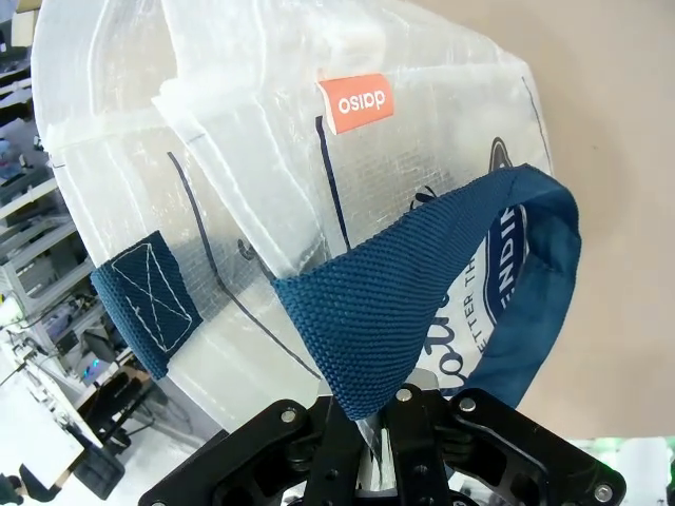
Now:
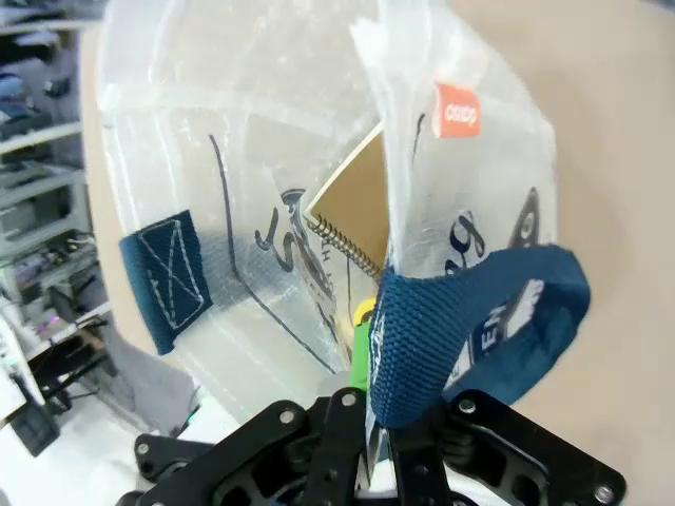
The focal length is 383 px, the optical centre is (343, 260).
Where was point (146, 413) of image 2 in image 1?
[204, 432]
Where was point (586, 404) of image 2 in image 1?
[625, 339]
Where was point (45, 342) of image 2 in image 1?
[91, 386]
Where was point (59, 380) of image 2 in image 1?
[113, 419]
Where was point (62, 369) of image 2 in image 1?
[114, 409]
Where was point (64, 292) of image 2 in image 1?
[99, 334]
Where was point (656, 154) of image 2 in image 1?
[640, 68]
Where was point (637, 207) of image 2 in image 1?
[633, 127]
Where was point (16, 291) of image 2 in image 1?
[51, 344]
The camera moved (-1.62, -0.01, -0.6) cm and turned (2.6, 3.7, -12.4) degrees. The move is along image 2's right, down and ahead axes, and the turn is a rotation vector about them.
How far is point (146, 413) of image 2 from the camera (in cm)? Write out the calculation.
Match in image 1: (204, 432)
Lens distortion: too large to triangulate
Depth by eye ≈ 256.6 cm
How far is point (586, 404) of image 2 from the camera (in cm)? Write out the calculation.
Match in image 1: (625, 339)
Lens distortion: too large to triangulate
Depth by eye ≈ 33.2 cm
